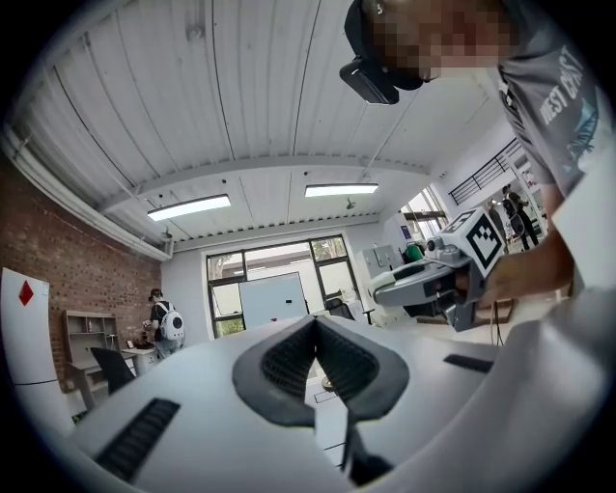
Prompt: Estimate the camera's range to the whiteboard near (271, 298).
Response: 2.62 m

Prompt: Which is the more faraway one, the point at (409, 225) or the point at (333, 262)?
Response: the point at (409, 225)

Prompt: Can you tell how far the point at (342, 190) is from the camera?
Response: 2.02 m

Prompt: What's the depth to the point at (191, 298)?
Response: 2.61 m

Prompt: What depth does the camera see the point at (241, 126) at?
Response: 1.17 m

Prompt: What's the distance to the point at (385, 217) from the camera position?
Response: 3.89 m

